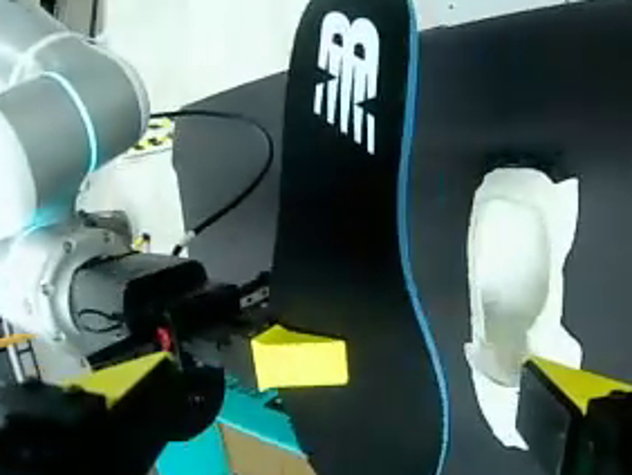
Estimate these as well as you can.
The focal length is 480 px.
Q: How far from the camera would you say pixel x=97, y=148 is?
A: Roughly 32.5 cm.
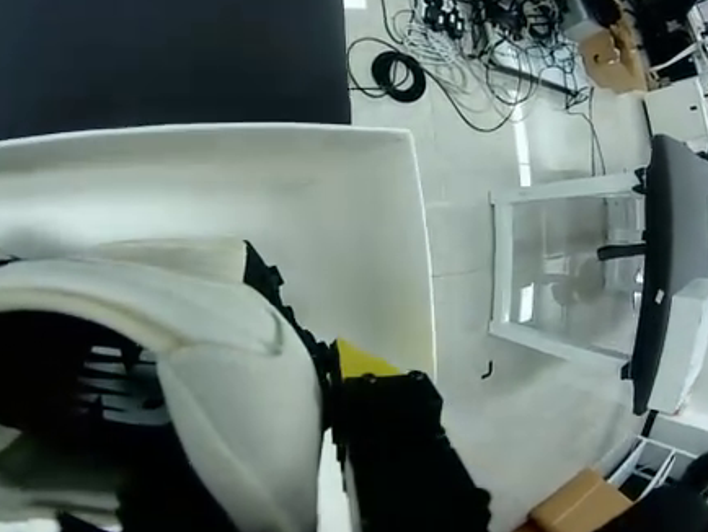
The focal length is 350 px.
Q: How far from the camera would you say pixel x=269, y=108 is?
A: Roughly 21.4 cm.
